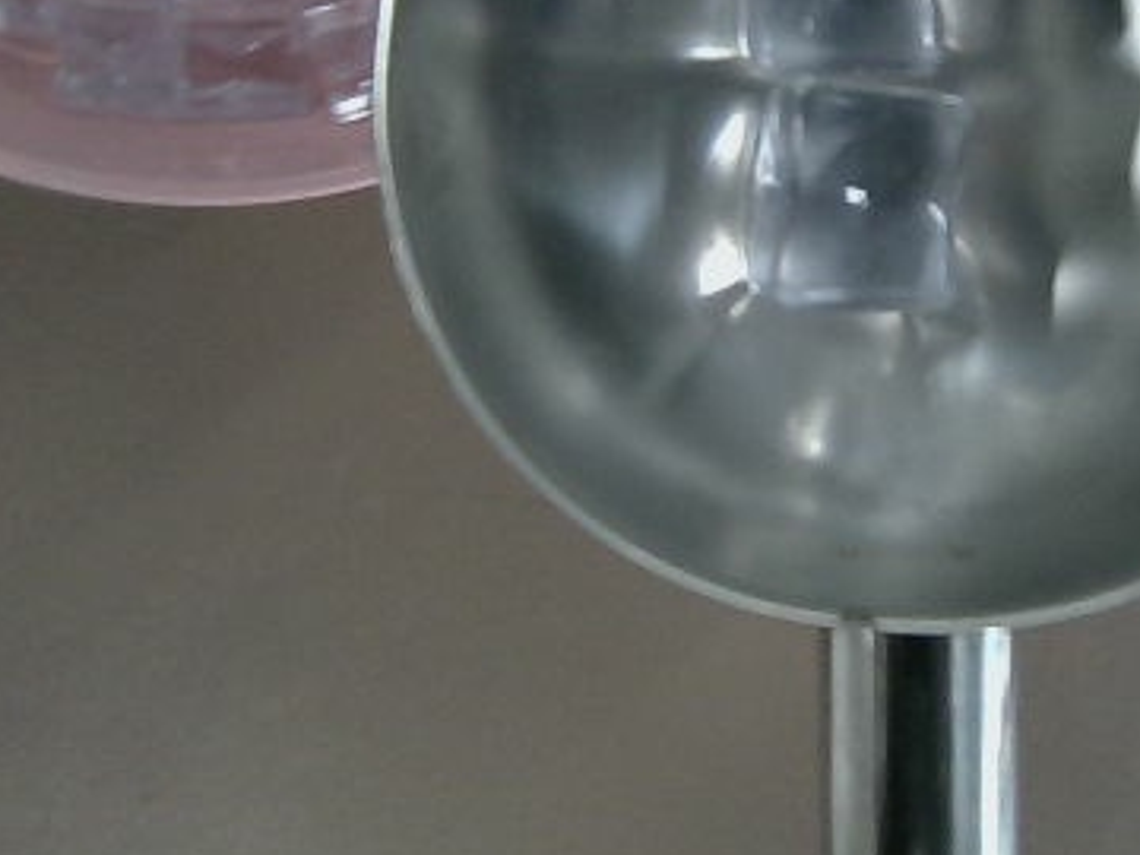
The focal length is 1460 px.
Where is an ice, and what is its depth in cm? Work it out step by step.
Position in the image: (859, 163)
Edge pixels: (849, 310), (866, 86)
Span in pixels = √((866 − 849)² + (310 − 86)²) = 225 px
Real span ≈ 2.1 cm
Depth = focal length × real span ÷ span in pixels = 1460 × 2.1 ÷ 225 = 13.6 cm
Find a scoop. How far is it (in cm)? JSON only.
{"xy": [929, 61], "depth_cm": 13.9}
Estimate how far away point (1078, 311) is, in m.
0.14
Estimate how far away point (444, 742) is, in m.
0.34
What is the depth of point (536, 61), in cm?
14.3
